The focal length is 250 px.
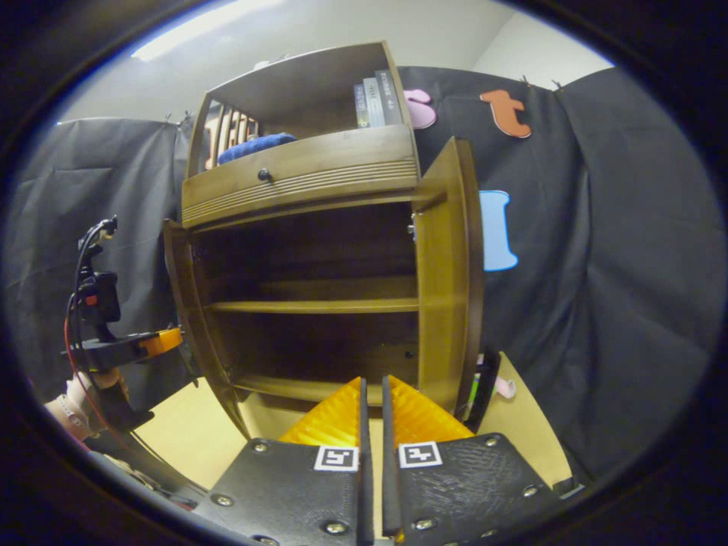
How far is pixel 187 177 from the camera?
0.44 metres

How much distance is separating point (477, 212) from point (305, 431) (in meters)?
0.14

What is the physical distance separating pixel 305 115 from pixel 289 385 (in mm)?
1000

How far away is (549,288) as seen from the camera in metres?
0.67

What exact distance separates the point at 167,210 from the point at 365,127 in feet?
2.79

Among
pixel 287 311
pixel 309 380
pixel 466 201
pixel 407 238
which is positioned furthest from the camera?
pixel 407 238

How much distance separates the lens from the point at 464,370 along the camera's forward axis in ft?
0.41

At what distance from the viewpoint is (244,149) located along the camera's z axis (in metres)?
0.41

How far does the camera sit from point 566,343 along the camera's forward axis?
0.68 m

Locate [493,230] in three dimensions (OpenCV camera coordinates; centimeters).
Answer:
(41.0, -15.4, 68.1)

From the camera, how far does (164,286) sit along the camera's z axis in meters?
0.72

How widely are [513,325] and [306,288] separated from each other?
27.99 inches

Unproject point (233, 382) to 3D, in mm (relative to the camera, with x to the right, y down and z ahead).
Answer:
(-364, 343, 539)

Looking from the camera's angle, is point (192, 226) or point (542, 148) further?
point (542, 148)

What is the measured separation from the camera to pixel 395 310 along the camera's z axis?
448mm

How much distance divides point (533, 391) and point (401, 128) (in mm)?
1179

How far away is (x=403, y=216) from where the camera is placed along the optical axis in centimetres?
64.1

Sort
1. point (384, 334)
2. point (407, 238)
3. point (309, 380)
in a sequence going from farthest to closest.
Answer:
point (384, 334) → point (407, 238) → point (309, 380)

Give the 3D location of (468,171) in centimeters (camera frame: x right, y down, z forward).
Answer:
(5.2, -5.8, 10.3)

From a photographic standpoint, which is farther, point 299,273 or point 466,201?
point 299,273

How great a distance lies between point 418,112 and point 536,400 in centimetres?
142.8

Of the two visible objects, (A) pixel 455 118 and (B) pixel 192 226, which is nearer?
(B) pixel 192 226

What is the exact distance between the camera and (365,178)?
36.1cm
